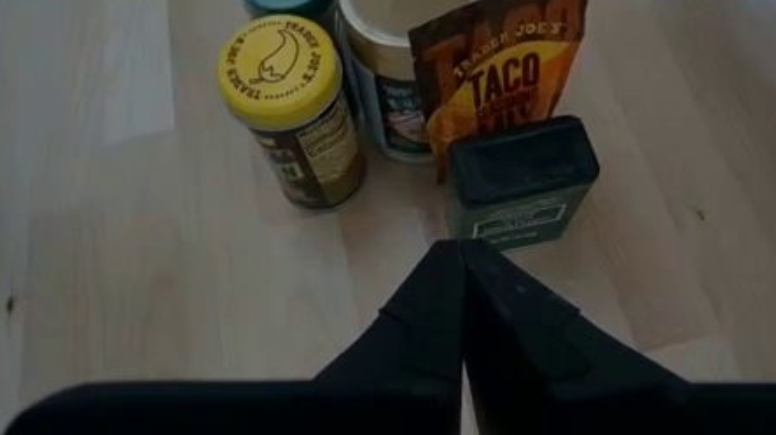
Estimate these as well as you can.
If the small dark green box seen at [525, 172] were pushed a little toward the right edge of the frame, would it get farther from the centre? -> Yes
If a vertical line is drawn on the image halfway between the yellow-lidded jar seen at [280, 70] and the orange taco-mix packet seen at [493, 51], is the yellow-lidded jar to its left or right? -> Left
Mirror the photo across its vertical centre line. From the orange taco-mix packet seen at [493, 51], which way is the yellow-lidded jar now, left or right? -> Right
